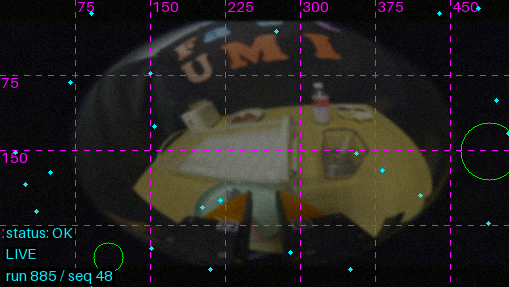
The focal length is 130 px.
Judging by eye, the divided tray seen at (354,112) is 40.9 centimetres from the camera.
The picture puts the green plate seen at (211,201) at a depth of 28.0 centimetres.
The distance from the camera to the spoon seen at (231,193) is 26.6 centimetres.
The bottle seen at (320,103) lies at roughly 35.9 centimetres from the camera.
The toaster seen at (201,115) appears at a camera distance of 59.9 centimetres.
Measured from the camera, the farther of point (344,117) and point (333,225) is point (344,117).
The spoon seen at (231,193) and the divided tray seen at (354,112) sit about 55.2 centimetres from each other.
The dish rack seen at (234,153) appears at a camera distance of 43.5 centimetres.
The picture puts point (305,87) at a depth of 57.4 centimetres.
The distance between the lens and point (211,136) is 56.2 centimetres.
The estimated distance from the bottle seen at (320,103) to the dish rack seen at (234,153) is 34.3 centimetres.
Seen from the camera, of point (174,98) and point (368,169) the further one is point (174,98).
